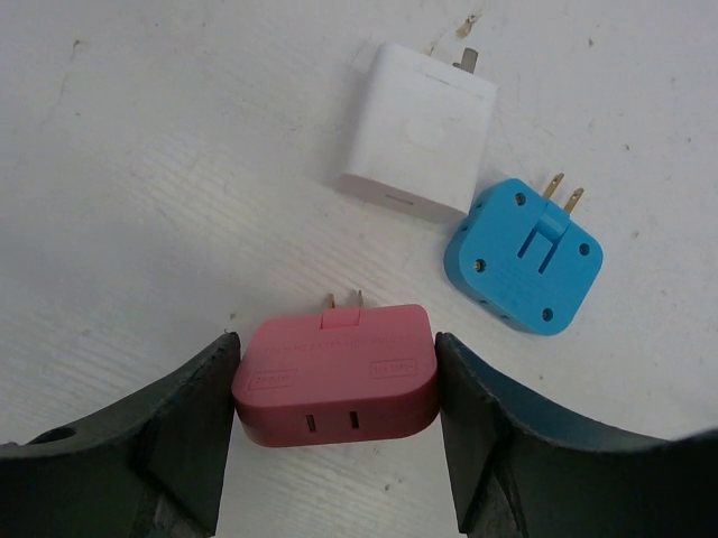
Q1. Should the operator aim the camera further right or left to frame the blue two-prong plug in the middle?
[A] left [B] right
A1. [B]

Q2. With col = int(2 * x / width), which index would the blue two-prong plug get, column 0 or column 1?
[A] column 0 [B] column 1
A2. [B]

